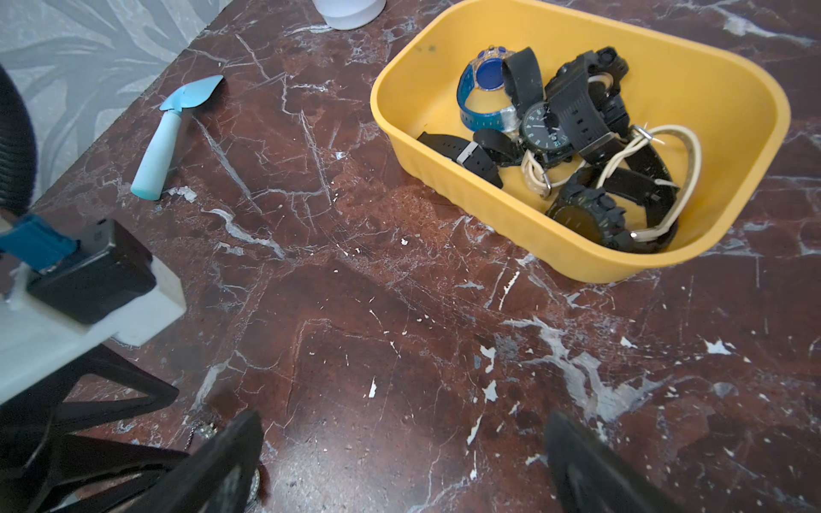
How far is the blue watch seen at (483, 72) displaced sideways from the gripper fingers (inches)?
right 3.0

In the camera's picture, would you move the gripper up or down to point at the blue watch seen at (483, 72)?
up

Depth to the blue watch seen at (483, 72), please. In inches, please.
10.9

